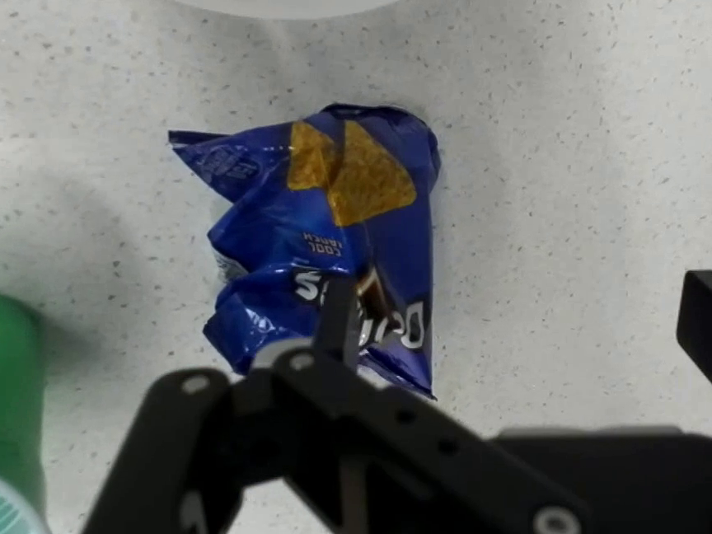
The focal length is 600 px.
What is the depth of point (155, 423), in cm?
9.8
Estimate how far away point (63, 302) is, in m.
0.252
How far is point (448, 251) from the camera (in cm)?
31.5
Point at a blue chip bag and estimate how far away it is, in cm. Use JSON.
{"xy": [325, 176], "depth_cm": 20.7}
